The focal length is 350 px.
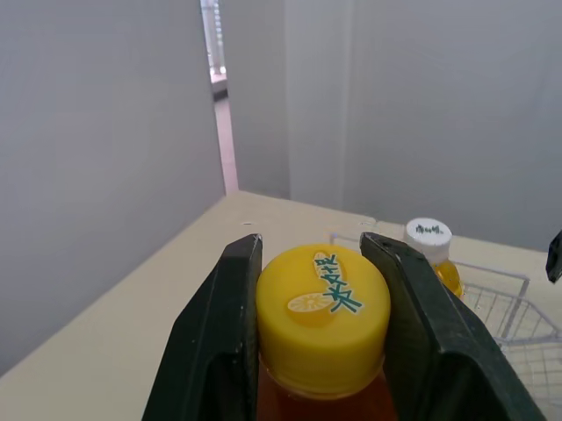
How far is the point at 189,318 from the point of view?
0.206ft

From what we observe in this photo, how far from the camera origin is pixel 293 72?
0.802 metres

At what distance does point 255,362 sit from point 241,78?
2.928 feet

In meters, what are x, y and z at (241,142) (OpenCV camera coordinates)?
(-0.117, -0.195, 0.975)

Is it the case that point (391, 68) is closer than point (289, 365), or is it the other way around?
point (289, 365)

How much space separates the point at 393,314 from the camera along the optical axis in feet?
0.239

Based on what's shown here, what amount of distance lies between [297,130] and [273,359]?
83.9 centimetres

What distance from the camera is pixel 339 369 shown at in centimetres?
6.6

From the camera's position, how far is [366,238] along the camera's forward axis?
0.092 meters

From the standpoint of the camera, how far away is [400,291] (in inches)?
2.79

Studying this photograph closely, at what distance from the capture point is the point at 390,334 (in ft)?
0.242

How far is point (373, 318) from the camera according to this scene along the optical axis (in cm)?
6.9

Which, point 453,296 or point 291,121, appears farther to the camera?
point 291,121

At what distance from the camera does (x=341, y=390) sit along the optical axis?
68 millimetres

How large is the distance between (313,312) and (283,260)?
0.018 m

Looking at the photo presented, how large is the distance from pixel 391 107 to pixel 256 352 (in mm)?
907

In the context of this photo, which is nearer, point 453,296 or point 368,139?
point 453,296

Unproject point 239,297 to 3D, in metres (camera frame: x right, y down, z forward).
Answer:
(-0.008, 0.016, 0.065)

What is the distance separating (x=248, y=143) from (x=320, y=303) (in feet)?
3.007

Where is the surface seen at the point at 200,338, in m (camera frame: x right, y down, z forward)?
(-0.014, 0.022, 0.059)
